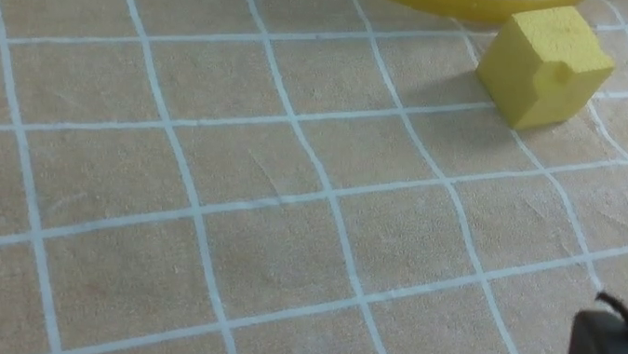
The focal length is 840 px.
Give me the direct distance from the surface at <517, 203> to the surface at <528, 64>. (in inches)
Around 2.2 inches.
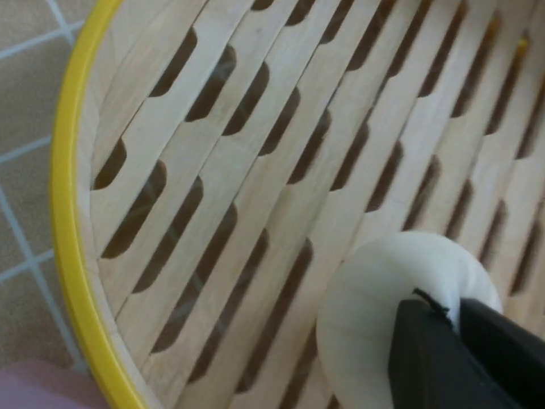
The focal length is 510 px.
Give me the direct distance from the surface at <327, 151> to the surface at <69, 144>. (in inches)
Around 3.4 inches.
